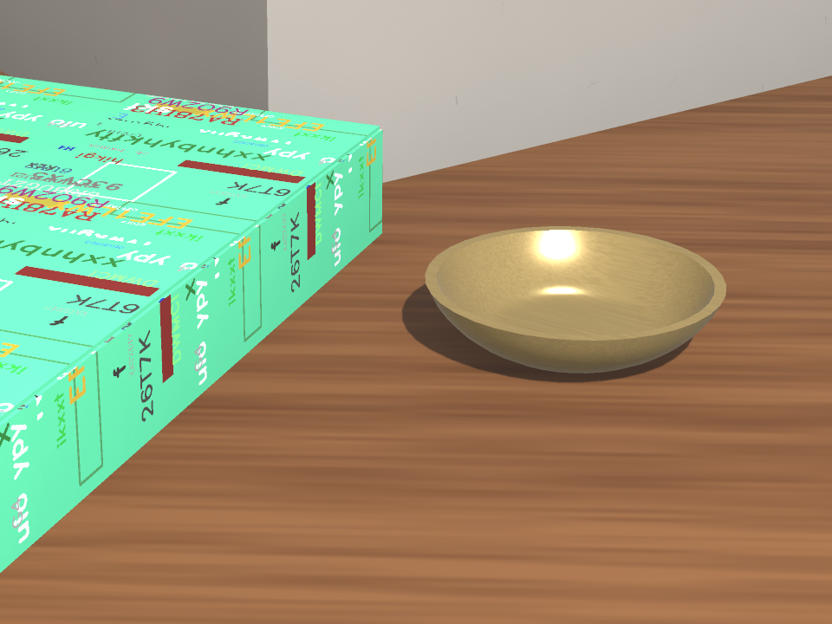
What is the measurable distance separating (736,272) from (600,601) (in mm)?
190

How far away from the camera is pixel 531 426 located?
50.6 cm

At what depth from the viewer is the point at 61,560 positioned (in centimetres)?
44.4

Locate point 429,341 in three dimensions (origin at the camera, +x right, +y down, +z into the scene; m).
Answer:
(0.004, 0.008, 0.551)

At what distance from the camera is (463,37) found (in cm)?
66.6

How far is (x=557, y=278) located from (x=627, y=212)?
7.7cm

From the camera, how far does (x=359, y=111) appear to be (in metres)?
0.650

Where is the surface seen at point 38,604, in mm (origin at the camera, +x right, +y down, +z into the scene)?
(-77, 60, 427)

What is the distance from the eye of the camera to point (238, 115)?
2.027 ft

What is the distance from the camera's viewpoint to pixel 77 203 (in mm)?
548

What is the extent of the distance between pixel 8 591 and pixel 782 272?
262 millimetres

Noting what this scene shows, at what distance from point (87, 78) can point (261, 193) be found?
0.599ft

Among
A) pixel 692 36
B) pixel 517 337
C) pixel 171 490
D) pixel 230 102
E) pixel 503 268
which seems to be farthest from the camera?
pixel 692 36

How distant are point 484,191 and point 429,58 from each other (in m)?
0.045

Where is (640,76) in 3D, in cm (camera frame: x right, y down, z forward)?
(7.7, -8.1, 72.0)

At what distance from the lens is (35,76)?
74.9 centimetres

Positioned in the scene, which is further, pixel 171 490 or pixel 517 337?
pixel 517 337

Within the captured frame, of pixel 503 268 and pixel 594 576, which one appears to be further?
pixel 503 268

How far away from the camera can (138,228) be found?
0.532 m

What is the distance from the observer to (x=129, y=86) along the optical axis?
69.5cm

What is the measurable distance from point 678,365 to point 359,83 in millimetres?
160

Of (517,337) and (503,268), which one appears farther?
(503,268)

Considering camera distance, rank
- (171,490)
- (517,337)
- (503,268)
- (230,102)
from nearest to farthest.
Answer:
(171,490)
(517,337)
(503,268)
(230,102)
